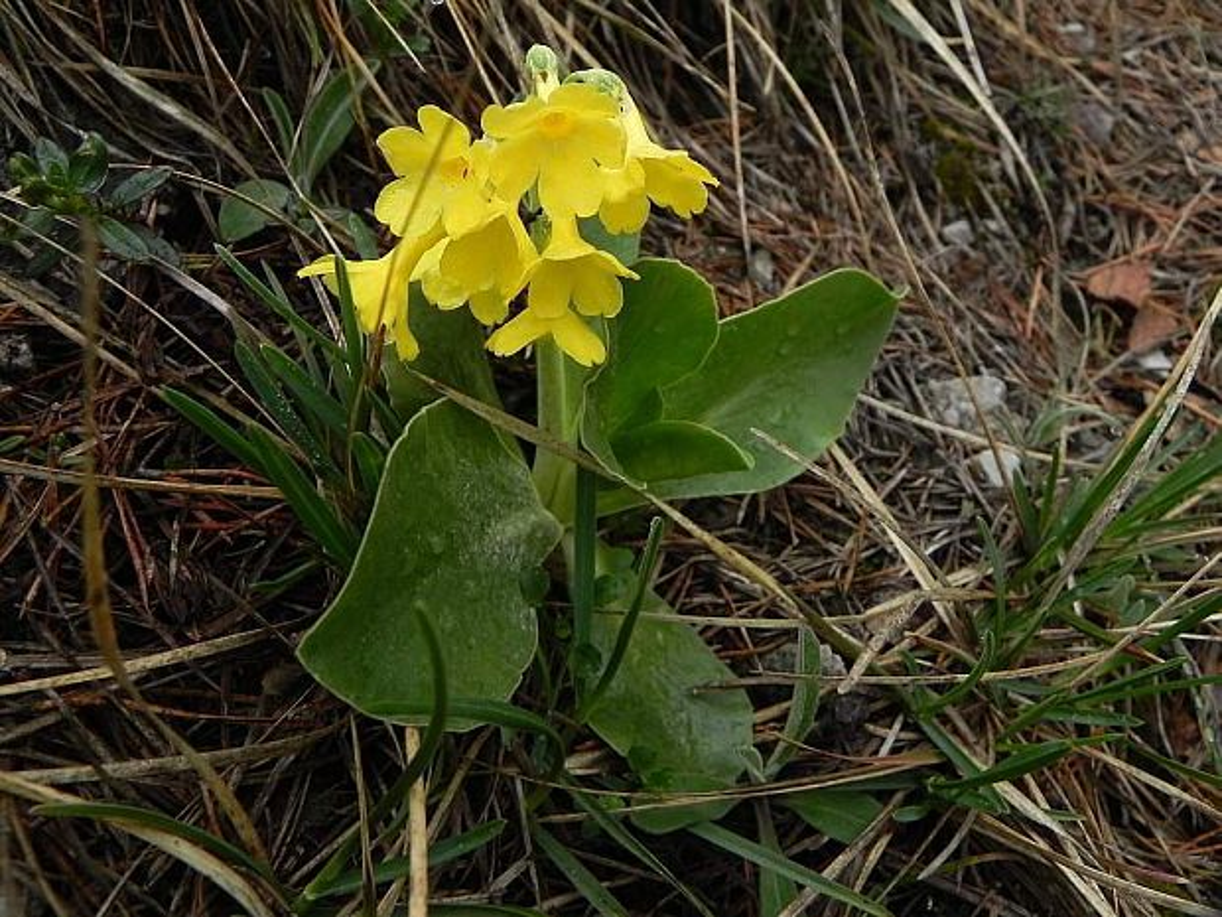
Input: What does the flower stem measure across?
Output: 5 mm.
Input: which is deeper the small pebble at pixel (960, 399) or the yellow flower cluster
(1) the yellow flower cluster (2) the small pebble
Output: (2)
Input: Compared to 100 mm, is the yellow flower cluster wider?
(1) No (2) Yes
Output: (1)
